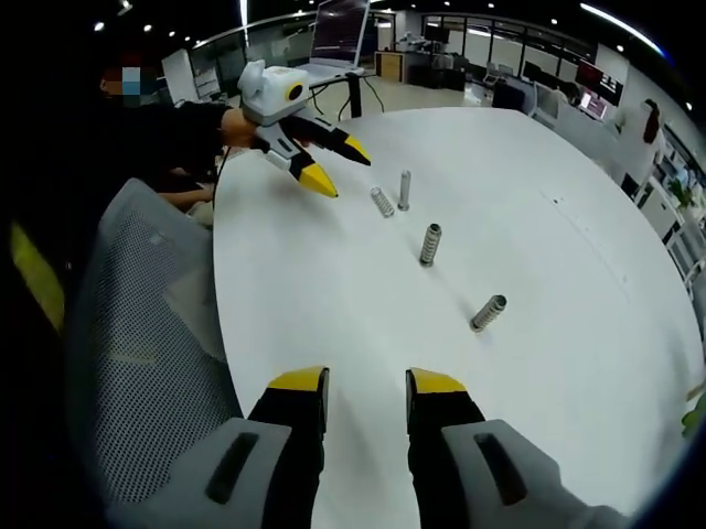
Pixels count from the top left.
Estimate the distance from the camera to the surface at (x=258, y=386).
19.2 centimetres
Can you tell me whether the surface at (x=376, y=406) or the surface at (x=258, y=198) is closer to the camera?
the surface at (x=376, y=406)
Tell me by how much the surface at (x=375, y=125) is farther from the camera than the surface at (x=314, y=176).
25.9 centimetres
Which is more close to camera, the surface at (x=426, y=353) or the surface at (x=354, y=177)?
the surface at (x=426, y=353)
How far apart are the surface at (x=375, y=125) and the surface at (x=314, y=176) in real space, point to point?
37.3 centimetres
